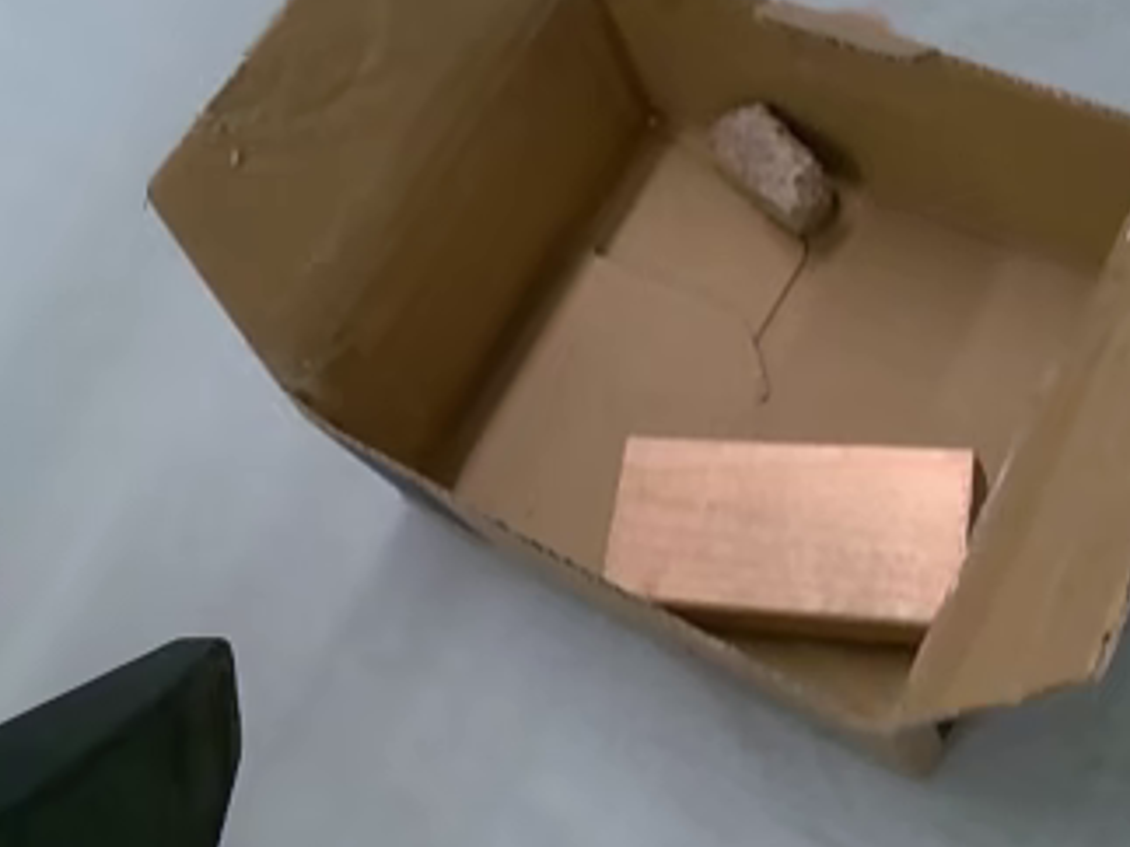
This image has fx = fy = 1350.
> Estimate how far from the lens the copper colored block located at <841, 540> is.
Approx. 45.8 centimetres.
